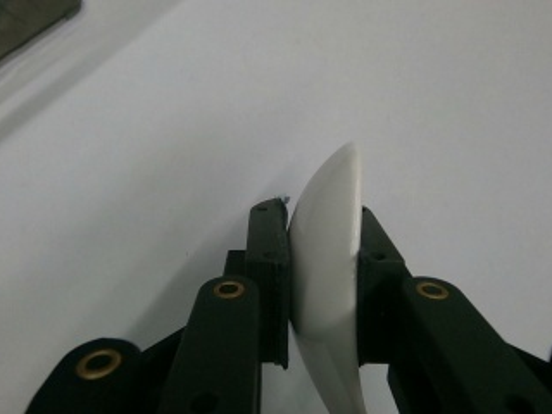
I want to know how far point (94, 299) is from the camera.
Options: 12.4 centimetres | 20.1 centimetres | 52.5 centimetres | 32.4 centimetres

12.4 centimetres

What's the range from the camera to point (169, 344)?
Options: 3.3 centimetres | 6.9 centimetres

6.9 centimetres

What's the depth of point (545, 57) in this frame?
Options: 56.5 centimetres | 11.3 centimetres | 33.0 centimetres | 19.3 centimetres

19.3 centimetres

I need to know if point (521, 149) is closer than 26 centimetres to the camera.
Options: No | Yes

Yes

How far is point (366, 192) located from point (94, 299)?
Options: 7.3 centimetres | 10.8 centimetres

10.8 centimetres

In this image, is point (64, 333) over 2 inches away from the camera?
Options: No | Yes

Yes

